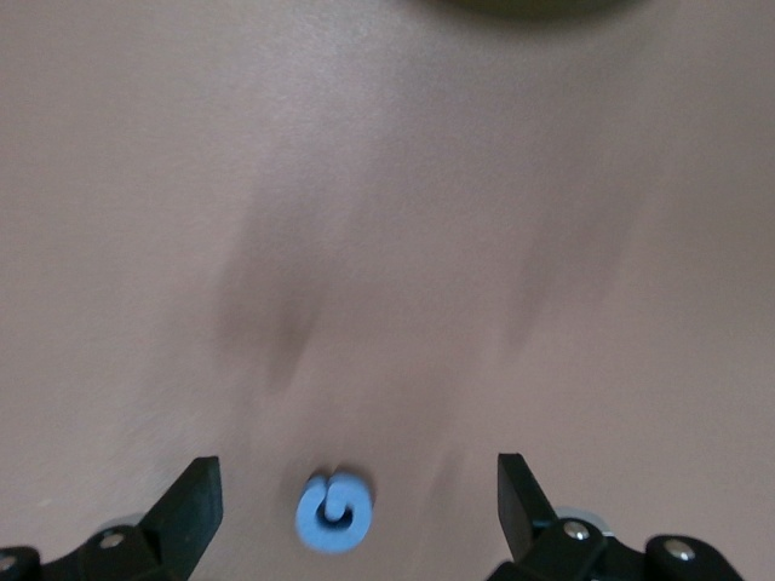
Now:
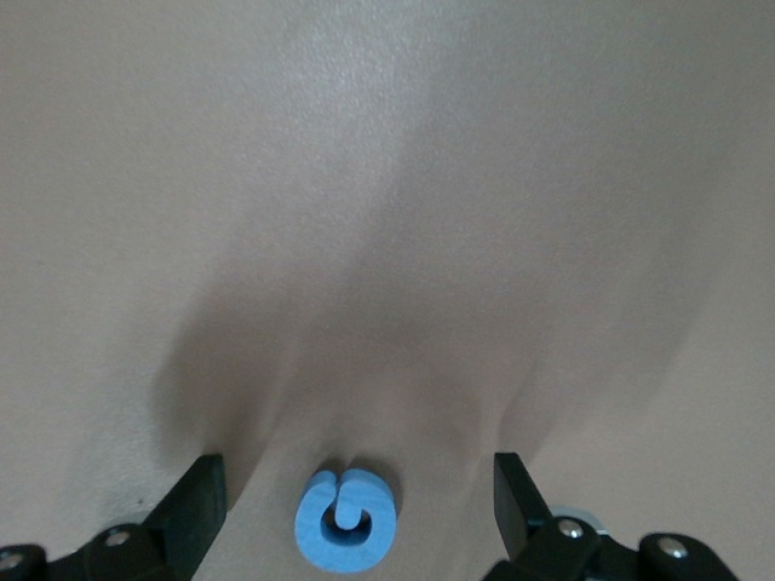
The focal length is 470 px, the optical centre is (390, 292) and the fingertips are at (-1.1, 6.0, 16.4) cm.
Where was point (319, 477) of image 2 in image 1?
[313, 481]
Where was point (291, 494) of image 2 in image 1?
[291, 496]
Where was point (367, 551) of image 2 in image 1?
[351, 534]
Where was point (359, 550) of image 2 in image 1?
[344, 534]
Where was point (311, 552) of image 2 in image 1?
[309, 538]
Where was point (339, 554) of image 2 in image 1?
[330, 539]
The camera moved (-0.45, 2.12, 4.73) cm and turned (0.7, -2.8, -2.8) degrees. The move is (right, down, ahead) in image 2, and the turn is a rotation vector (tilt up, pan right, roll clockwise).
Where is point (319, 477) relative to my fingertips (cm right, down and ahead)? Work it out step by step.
Same point in image 1: (313, 481)
Lens distortion: small
Without the rotation = (313, 481) rotated by (-0.7, 2.8, 2.8) degrees = (327, 483)
Parallax in x = 327 - 319 = 8 px, too small to triangulate
Depth ≈ 14.6 cm
Right of the camera = (x - centre x) * depth / focal length = (319 - 390) * 14.6 / 470 = -2.2 cm
Down from the camera = (y - centre y) * depth / focal length = (477 - 292) * 14.6 / 470 = 5.7 cm
From the fingertips = (right, down, depth) - fingertips = (-2.2, 5.7, 14.6) - (-1.1, 6.0, 16.4) = (-1.1, -0.3, -1.8) cm
Between the fingers? yes
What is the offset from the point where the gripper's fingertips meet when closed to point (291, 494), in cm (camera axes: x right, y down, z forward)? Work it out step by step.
Same point in image 1: (291, 496)
Lens distortion: small
Without the rotation = (291, 496) rotated by (-0.7, 2.8, 2.8) degrees = (304, 496)
Parallax in x = 304 - 291 = 13 px
Pixels from centre = 304 - 390 = -86 px
Depth = (focal length * move right - pixels from centre * move ahead) / parallax = (470 * (-0.45) - (-86) * 4.73) / 13 = (-211.5 - (-406.78)) / 13 = 195.28 / 13 = 15.0 cm
Right of the camera = (x - centre x) * depth / focal length = (291 - 390) * 15.0 / 470 = -3.2 cm
Down from the camera = (y - centre y) * depth / focal length = (494 - 292) * 15.0 / 470 = 6.4 cm
From the fingertips = (right, down, depth) - fingertips = (-3.2, 6.4, 15.0) - (-1.1, 6.0, 16.4) = (-2.1, 0.4, -1.4) cm
Between the fingers? maybe
